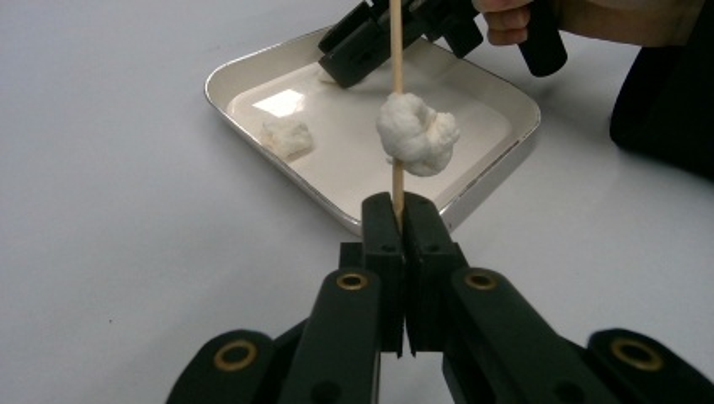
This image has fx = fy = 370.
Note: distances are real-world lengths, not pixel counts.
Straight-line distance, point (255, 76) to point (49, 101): 11.3cm.
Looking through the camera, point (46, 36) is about 24.4cm away.
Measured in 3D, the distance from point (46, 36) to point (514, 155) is 31.0cm.
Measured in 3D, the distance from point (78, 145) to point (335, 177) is 13.2cm.
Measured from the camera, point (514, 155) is 20.1cm away.
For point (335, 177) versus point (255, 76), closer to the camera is point (335, 177).
